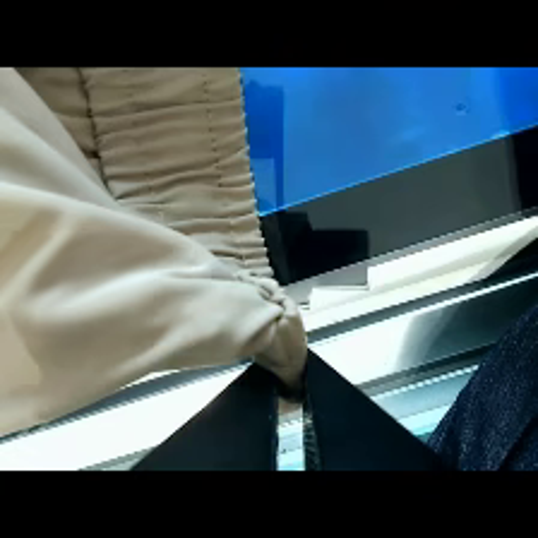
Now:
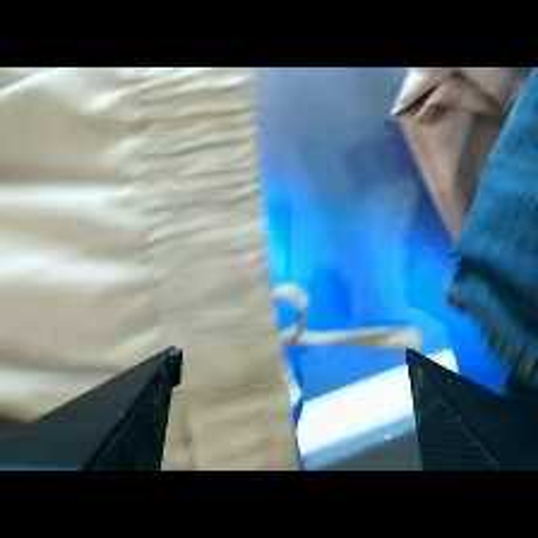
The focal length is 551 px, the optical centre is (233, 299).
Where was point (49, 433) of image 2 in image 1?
on the gripper
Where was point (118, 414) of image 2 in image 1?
on the gripper
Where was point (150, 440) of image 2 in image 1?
on the gripper
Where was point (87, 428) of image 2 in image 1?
on the gripper
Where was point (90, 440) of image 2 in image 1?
on the gripper
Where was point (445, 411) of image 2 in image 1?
on the gripper
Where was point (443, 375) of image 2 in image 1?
on the gripper
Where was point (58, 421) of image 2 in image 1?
on the gripper
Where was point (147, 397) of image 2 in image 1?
on the gripper
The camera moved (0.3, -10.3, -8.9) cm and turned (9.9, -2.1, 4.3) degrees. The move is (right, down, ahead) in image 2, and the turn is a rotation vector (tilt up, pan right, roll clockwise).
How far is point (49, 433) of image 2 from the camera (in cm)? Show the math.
In image 1: it moves with the camera, so can't triangulate
Depth ≈ 11.1 cm
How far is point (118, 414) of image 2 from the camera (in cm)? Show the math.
In image 1: it moves with the camera, so can't triangulate
Depth ≈ 12.2 cm
